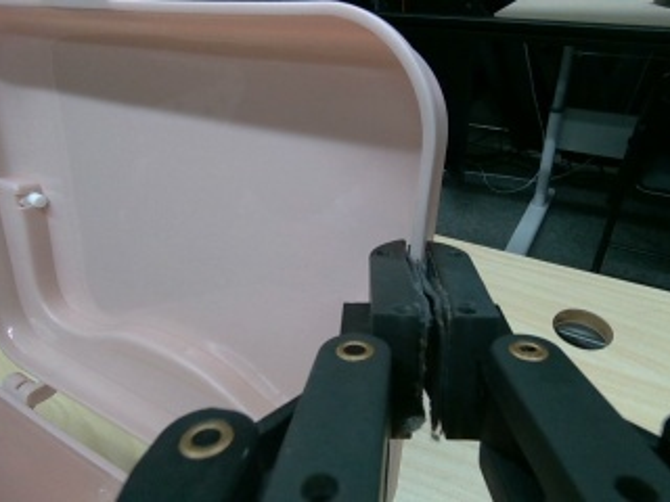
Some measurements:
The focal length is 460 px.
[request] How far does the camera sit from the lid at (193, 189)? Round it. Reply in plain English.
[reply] About 18 cm.
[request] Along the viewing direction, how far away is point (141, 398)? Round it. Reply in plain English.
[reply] It's about 21 cm away.
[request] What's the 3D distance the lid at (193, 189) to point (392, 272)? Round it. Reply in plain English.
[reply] 11 cm
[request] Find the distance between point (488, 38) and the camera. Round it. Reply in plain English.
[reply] Close to 97 cm.
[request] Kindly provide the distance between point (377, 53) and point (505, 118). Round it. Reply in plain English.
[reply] Around 207 cm, point to point.
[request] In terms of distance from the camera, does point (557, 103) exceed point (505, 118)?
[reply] nope
